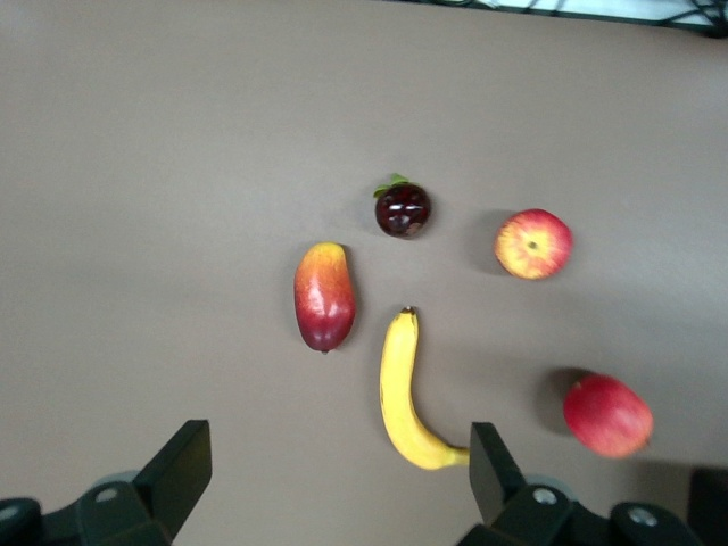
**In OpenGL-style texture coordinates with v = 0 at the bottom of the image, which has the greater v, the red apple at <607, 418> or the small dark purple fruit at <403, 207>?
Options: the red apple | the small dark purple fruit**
the small dark purple fruit

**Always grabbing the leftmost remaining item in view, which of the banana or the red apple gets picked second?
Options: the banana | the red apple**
the red apple

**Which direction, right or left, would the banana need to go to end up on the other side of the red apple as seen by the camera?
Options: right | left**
right

